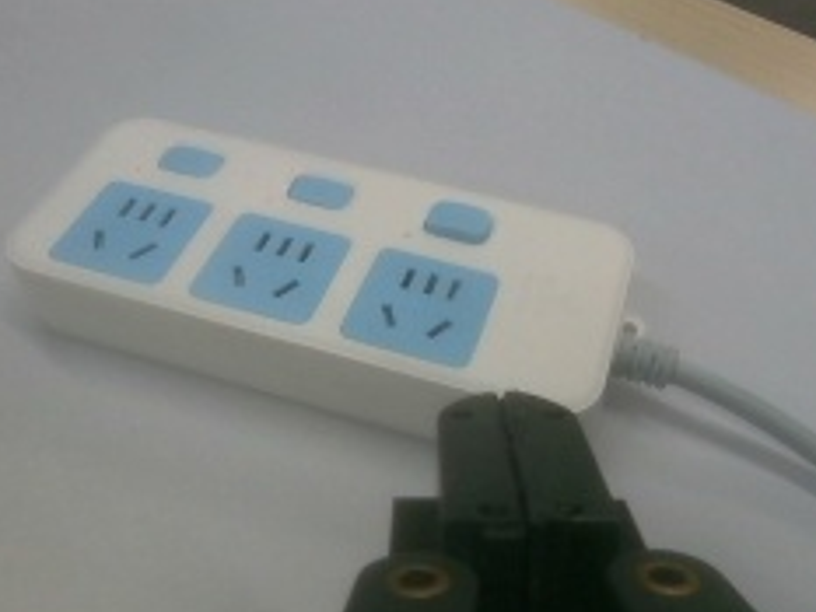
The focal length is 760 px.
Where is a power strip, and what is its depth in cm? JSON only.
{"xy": [355, 288], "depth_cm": 20.1}
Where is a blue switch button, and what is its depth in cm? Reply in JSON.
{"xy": [457, 222], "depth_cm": 21.4}
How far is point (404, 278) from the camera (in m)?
0.204
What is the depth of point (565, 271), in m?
0.209
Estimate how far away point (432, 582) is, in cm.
7.5
